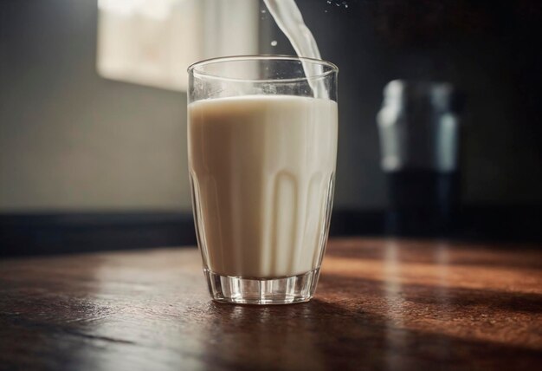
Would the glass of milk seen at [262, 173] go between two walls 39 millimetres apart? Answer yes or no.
no
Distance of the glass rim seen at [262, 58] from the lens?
approx. 46.5 centimetres
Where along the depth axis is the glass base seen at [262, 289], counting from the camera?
approx. 45.9 centimetres
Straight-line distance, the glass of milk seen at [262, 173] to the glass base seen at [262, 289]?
approx. 5.7 centimetres
